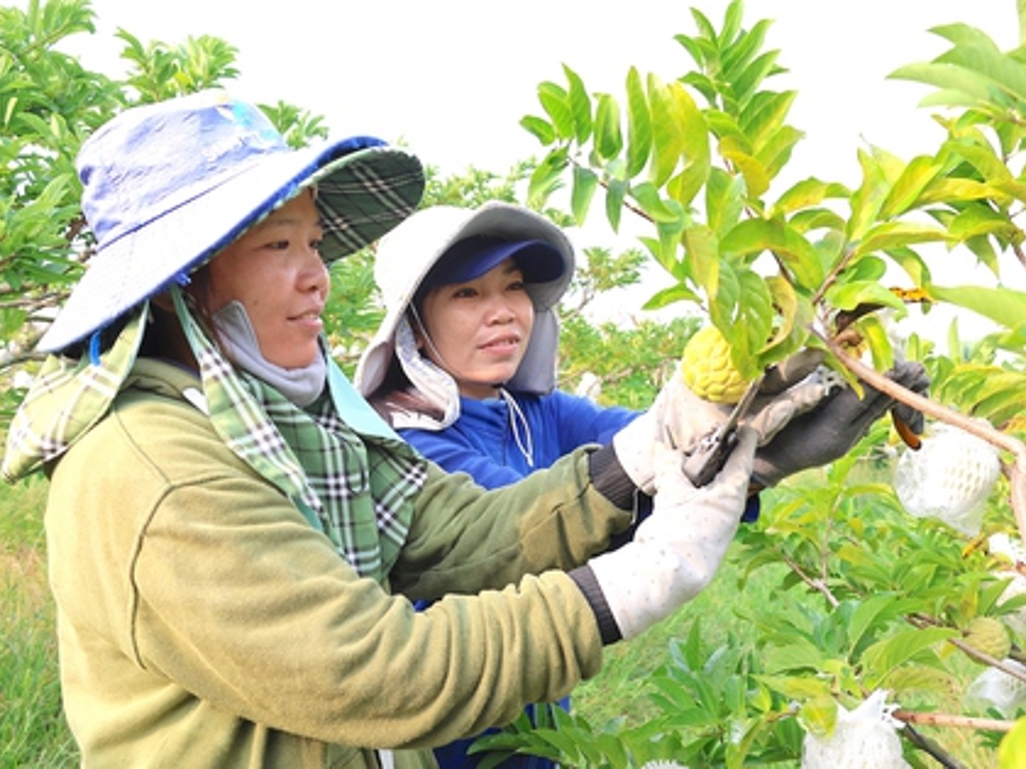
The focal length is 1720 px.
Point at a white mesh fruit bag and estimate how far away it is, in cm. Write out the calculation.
Location: (949, 477)
Edge pixels: (929, 428), (971, 535)
Size in pixels = √((971 − 929)² + (535 − 428)²) = 115 px
Actual size ≈ 11.8 cm
Distance from the camera = focal length × actual size / size in pixels = 1720 × 11.8 / 115 = 176.5 cm
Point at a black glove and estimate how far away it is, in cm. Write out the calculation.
Location: (836, 428)
Edge pixels: (753, 472), (927, 377)
Size in pixels = √((927 − 753)² + (472 − 377)²) = 198 px
Actual size ≈ 20.6 cm
Distance from the camera = focal length × actual size / size in pixels = 1720 × 20.6 / 198 = 178.9 cm
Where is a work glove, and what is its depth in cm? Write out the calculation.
Location: (707, 416)
Edge pixels: (616, 450), (836, 374)
Size in pixels = √((836 − 616)² + (450 − 374)²) = 233 px
Actual size ≈ 23.9 cm
Distance from the camera = focal length × actual size / size in pixels = 1720 × 23.9 / 233 = 176.4 cm
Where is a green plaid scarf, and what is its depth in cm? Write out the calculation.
Location: (257, 433)
Edge pixels: (37, 379), (414, 496)
Size in pixels = √((414 − 37)² + (496 − 379)²) = 395 px
Actual size ≈ 41.3 cm
Distance from the camera = focal length × actual size / size in pixels = 1720 × 41.3 / 395 = 179.8 cm
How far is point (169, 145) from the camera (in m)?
1.776
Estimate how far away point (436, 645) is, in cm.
159.6
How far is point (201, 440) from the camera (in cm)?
162.8
